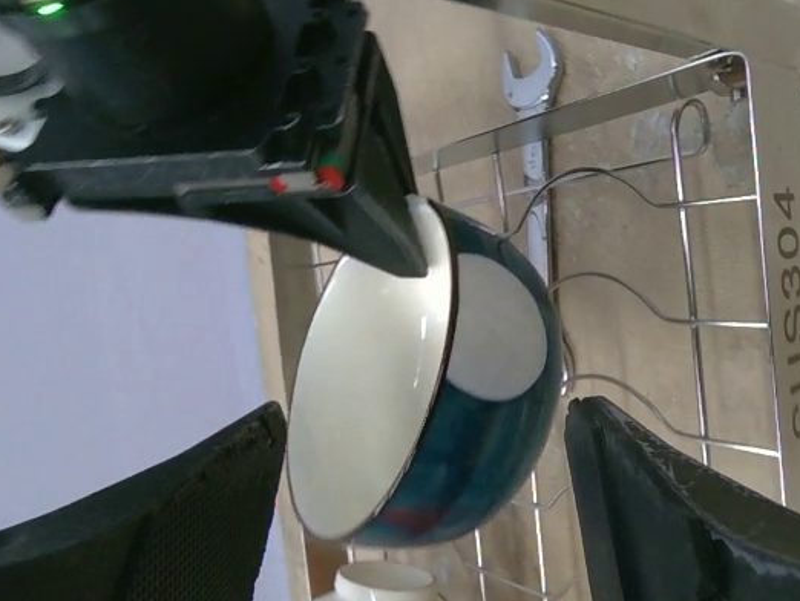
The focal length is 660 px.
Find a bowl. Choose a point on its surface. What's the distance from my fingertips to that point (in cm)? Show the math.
Where the fingertips would meet: pixel (438, 412), depth ≈ 14.8 cm
Bowl: pixel (432, 471), depth ≈ 17.6 cm
Ahead = object depth - fingertip depth = 17.6 - 14.8 = 2.8 cm
Right of the fingertips ≈ -0.3 cm
Down from the fingertips ≈ 2.0 cm
Straight-line distance = √(ahead² + right² + down²) = √(2.8² + (-0.3)² + 2.0²) = 3.5 cm
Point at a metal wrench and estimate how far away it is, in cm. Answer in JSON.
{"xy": [527, 91], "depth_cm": 31.0}
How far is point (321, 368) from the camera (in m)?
0.256
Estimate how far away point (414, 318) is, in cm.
24.3
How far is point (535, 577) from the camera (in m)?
0.346
